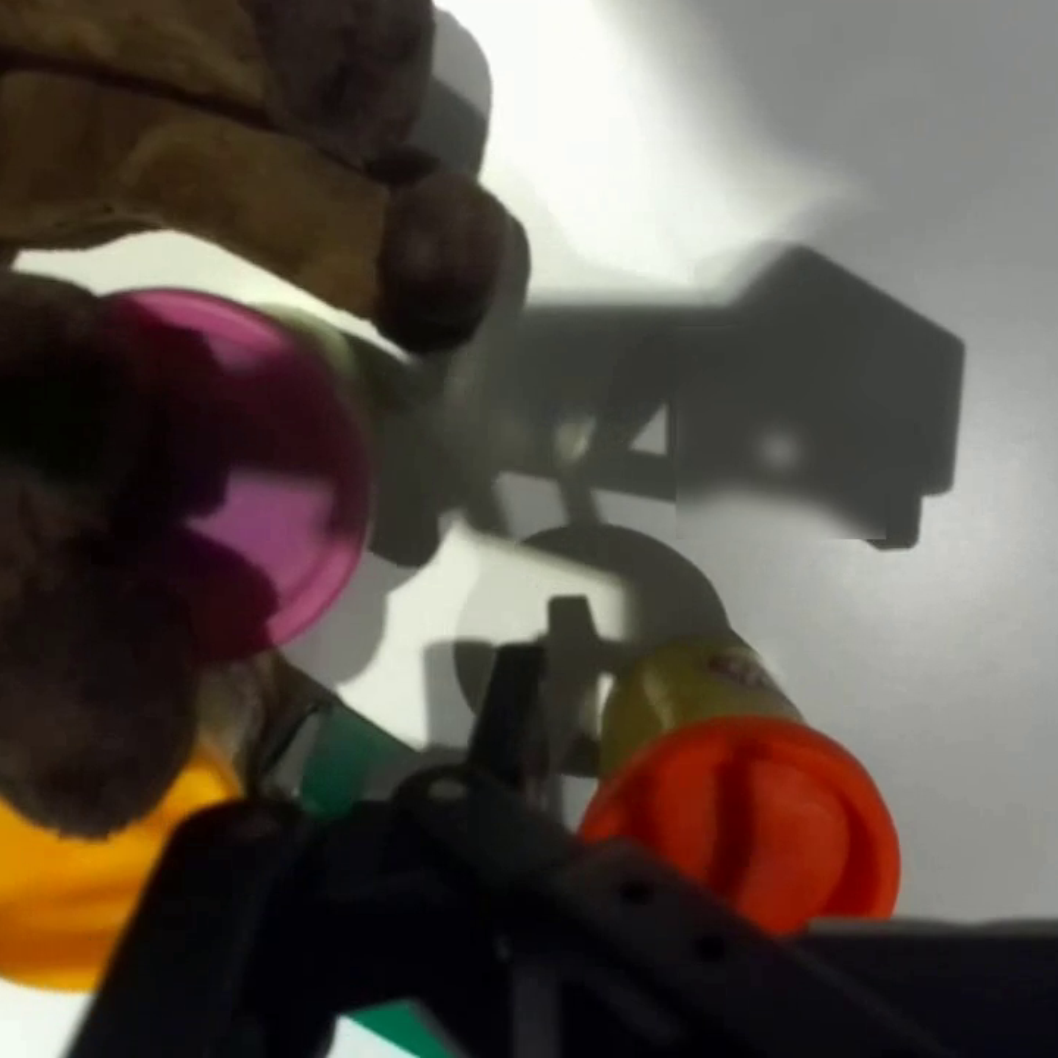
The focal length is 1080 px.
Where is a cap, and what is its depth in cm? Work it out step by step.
Pixel: (745, 798)
Endpoints: (638, 753), (898, 883)
Span in the image = √((898 − 638)² + (883 − 753)²) = 291 px
True span ≈ 4.4 cm
Depth = focal length × true span / span in the image = 1080 × 4.4 / 291 = 16.3 cm
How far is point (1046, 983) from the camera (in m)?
0.089
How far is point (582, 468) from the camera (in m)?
0.201
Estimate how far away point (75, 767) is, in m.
0.125
